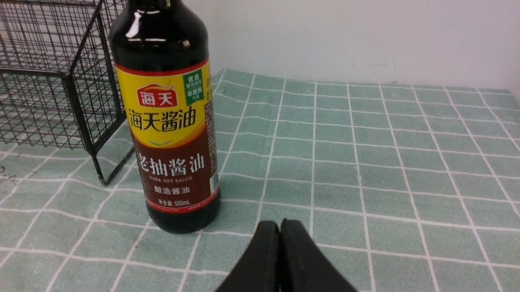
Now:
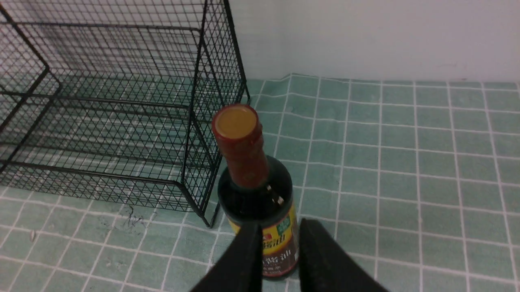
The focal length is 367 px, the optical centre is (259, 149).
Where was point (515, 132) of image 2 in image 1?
[448, 116]
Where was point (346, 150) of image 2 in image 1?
[279, 125]
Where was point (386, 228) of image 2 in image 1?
[323, 183]
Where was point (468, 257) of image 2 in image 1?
[417, 209]
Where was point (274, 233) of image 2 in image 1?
on the gripper
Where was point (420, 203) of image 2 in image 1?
[359, 165]
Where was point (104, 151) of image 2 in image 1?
out of view
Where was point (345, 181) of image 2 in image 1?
[278, 147]
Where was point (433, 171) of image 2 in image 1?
[371, 141]
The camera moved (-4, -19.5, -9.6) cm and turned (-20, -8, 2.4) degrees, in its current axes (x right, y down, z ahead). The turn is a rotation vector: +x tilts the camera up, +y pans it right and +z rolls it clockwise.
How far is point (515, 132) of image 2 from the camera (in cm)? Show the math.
Same point in image 1: (448, 116)
Lens distortion: small
Corrected for the turn = (448, 116) rotated by (20, 8, -2.4) degrees = (540, -45)
Parallax in y = -45 − 132 = -177 px
Pixels from centre = -45 − 149 = -194 px
Depth = (focal length × move down − pixels from centre × move ahead) / parallax = (367 × (-19.5) − (-194) × (-9.6)) / (-177) = (-7156.5 − 1862.4) / (-177) = -9018.9 / (-177) = 51.0 cm
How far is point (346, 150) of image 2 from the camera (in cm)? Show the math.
Same point in image 1: (279, 125)
Lens distortion: small
Corrected for the turn = (279, 125) rotated by (20, 8, -2.4) degrees = (332, -17)
Parallax in y = -17 − 150 = -167 px
Pixels from centre = -17 − 149 = -166 px
Depth = (focal length × move down − pixels from centre × move ahead) / parallax = (367 × (-19.5) − (-166) × (-9.6)) / (-167) = (-7156.5 − 1593.6) / (-167) = -8750.1 / (-167) = 52.4 cm
